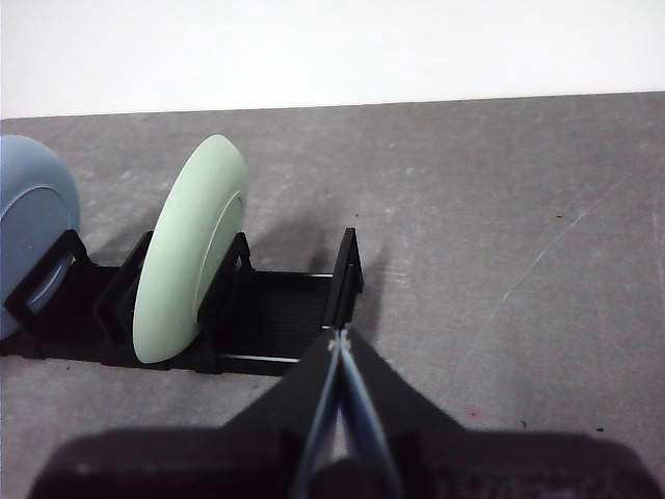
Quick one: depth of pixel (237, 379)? Approx. 16.7 inches
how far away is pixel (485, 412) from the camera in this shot Approx. 14.6 inches
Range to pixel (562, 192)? Approx. 21.6 inches
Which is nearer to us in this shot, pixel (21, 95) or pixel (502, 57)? Pixel (502, 57)
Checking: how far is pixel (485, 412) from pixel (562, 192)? Approx. 11.8 inches
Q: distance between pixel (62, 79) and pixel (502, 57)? Approx. 30.0 inches
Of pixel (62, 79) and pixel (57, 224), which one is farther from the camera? Pixel (62, 79)
